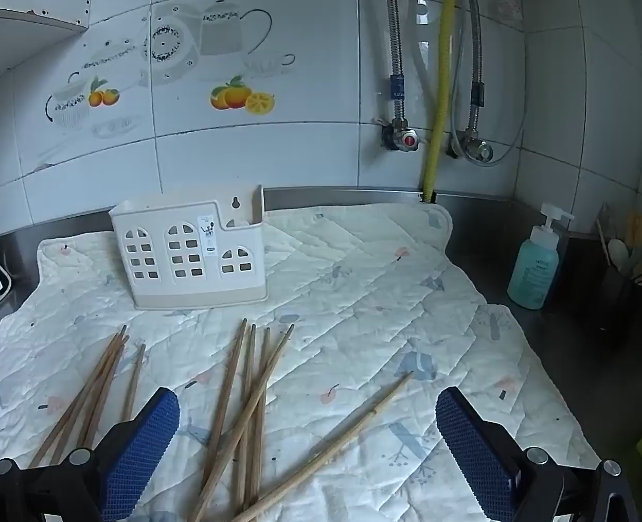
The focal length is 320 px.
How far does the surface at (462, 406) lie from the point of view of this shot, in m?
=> 0.085
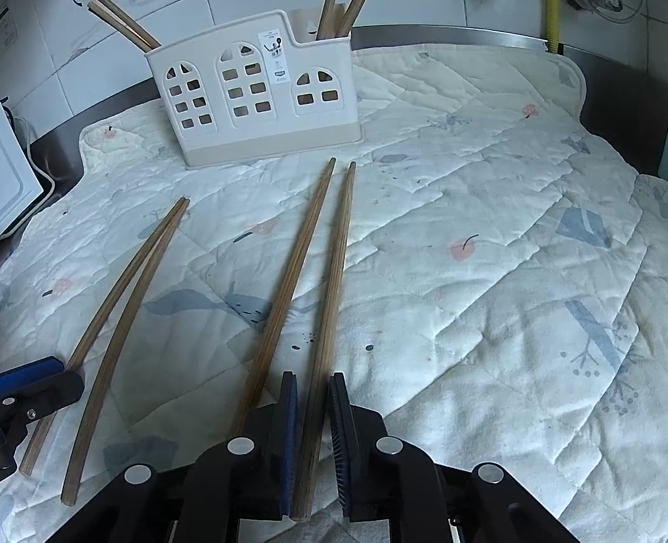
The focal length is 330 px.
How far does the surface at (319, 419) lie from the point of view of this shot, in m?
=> 0.115
